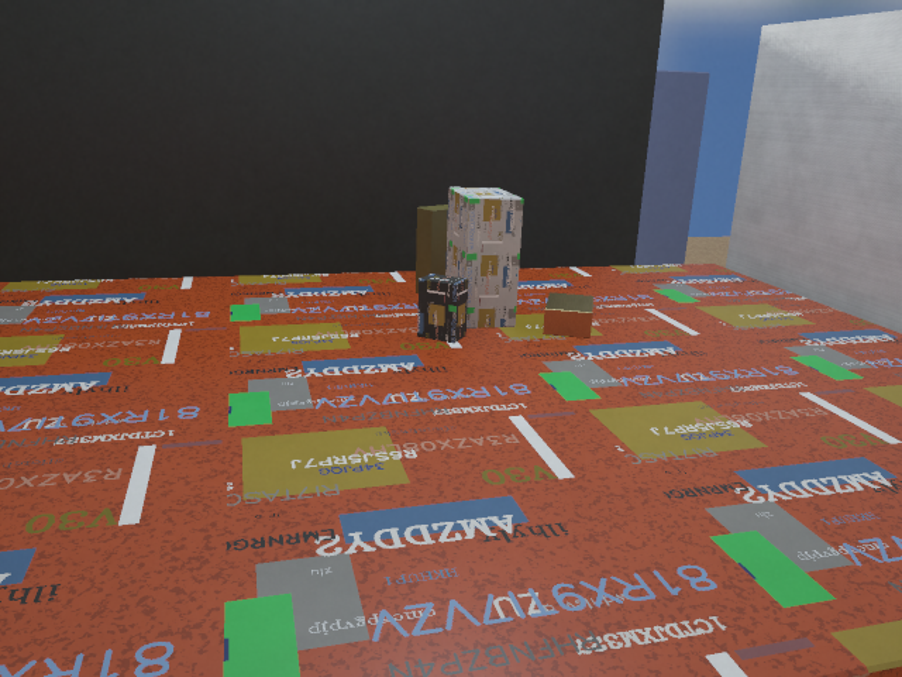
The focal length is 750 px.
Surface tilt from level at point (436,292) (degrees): 90
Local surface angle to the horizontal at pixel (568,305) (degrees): 2
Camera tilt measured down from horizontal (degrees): 18
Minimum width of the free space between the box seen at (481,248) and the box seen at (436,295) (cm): 2.4
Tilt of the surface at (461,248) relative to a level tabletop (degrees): 90
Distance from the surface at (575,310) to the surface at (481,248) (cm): 12.3
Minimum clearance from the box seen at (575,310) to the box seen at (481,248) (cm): 3.3
